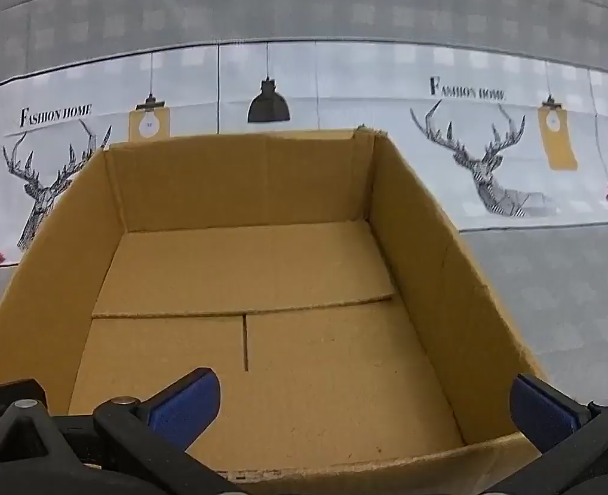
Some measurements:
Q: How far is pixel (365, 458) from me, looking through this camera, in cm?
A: Pixel (365, 458) sits about 25.4 cm away.
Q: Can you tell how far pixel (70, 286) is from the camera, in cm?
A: Approximately 32.4 cm.
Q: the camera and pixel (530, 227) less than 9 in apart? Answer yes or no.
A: no
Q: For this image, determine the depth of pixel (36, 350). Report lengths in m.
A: Maybe 0.254 m.
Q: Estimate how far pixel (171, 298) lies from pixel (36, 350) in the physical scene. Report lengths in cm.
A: It comes to 14.2 cm.
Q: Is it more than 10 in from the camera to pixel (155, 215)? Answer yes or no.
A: yes
